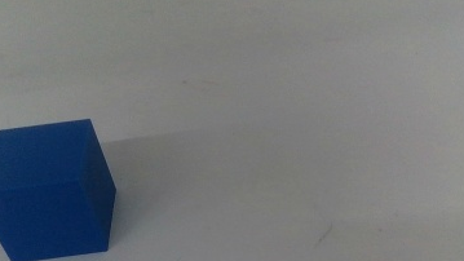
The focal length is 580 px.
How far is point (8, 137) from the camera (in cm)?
30.1
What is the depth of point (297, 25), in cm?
47.7
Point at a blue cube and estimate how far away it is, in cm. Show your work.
Location: (44, 190)
Endpoints: (35, 125), (52, 257)
Apparent size = √((52 − 35)² + (257 − 125)²) = 133 px
Actual size ≈ 6.9 cm
Distance = focal length × actual size / apparent size = 580 × 6.9 / 133 = 30.1 cm
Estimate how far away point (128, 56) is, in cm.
46.6
